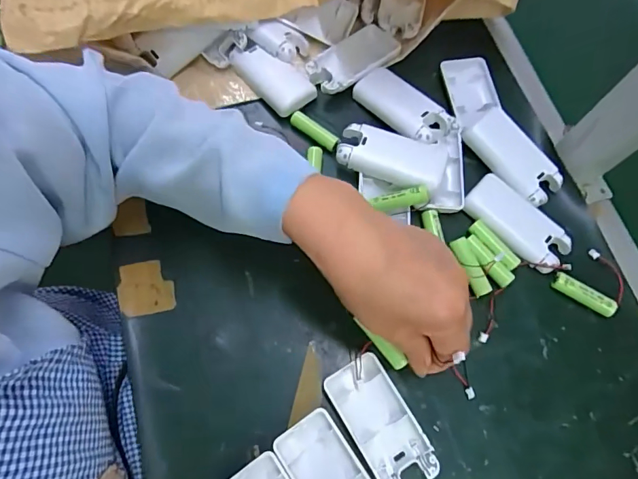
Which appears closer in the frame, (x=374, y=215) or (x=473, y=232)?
(x=374, y=215)

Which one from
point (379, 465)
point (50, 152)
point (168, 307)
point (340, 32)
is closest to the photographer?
point (50, 152)

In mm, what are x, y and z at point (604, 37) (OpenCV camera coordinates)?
(330, -233, 491)

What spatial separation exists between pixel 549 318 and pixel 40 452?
0.356 m

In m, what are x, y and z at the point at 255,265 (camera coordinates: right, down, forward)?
(-0.054, 0.022, 0.361)

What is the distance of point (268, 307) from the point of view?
1.155 ft

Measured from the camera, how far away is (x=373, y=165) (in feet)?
1.201

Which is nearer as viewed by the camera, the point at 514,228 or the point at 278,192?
the point at 278,192

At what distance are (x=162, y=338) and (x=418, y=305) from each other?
20.8cm

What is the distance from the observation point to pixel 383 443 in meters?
0.315

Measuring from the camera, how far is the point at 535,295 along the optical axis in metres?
0.356

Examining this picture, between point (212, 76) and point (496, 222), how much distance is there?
0.301 meters

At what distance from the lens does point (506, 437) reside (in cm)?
32.0

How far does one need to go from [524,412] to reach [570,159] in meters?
0.219

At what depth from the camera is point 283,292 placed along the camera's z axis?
0.356m

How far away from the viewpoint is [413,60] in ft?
1.381

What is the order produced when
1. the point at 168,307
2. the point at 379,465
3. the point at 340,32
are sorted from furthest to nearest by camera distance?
the point at 340,32, the point at 168,307, the point at 379,465

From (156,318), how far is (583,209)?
0.378 metres

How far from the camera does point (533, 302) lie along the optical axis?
35.4 cm

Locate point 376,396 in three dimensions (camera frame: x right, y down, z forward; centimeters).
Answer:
(4.4, 12.1, 32.8)

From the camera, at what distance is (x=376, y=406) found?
326 millimetres

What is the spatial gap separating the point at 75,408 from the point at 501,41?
464mm

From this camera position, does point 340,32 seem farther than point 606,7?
No
